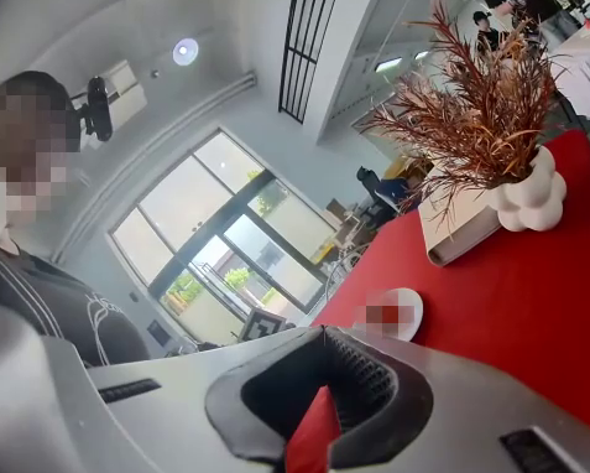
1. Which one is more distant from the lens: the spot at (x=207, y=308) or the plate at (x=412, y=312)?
the spot at (x=207, y=308)
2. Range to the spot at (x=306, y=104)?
about 11.0 ft
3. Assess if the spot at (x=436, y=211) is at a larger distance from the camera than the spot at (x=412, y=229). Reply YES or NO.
NO
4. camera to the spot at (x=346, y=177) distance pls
about 12.3 ft
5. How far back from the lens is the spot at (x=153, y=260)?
about 10.9 ft
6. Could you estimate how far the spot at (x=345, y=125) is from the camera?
about 13.3 ft
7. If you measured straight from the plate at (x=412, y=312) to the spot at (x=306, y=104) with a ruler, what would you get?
about 13.7 ft
